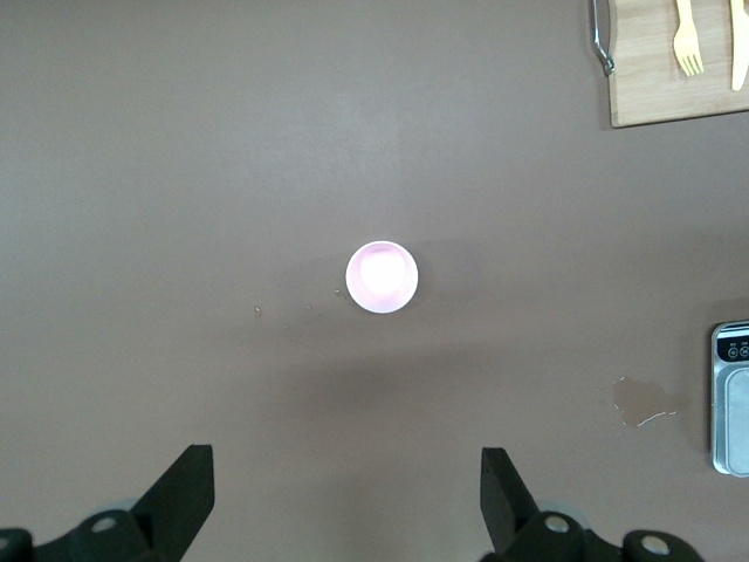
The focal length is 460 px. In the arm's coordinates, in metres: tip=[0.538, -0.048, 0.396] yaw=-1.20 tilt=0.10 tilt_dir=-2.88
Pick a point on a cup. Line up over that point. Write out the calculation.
Cup: at (382, 276)
Where the gripper would land: (372, 276)
Error right in the image: about 0.011 m
Error up in the image: about -0.001 m
Image right, in the arm's axes = (cos(yaw), sin(yaw)) = (cos(-1.20), sin(-1.20)) = (0.362, -0.932)
Image up, in the arm's axes = (-sin(yaw), cos(yaw)) = (0.932, 0.362)
Move = error right * image right + error up * image up = 0.011 * (0.362, -0.932) + (-0.001) * (0.932, 0.362) = (0.003, -0.011) m
Goal = tip + move = (0.538, -0.048) + (0.003, -0.011) = (0.541, -0.059) m
Distance to move = sqrt(0.003^2 + (-0.011)^2) = 0.011 m
Lined up already (within 0.02 m)? 0.011 < 0.02, so yes
